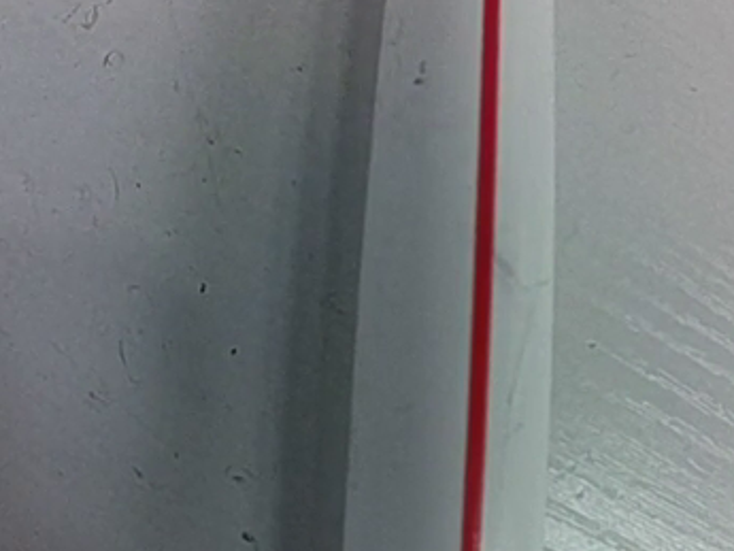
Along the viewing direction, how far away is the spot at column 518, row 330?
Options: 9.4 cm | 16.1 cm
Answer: 9.4 cm
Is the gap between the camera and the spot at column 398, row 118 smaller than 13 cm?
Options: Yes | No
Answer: Yes
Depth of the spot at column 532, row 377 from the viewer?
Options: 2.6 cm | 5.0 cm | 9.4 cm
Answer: 9.4 cm
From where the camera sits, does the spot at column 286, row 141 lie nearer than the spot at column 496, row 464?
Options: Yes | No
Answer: No
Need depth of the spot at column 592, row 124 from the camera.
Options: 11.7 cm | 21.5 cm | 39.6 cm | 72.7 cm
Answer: 11.7 cm
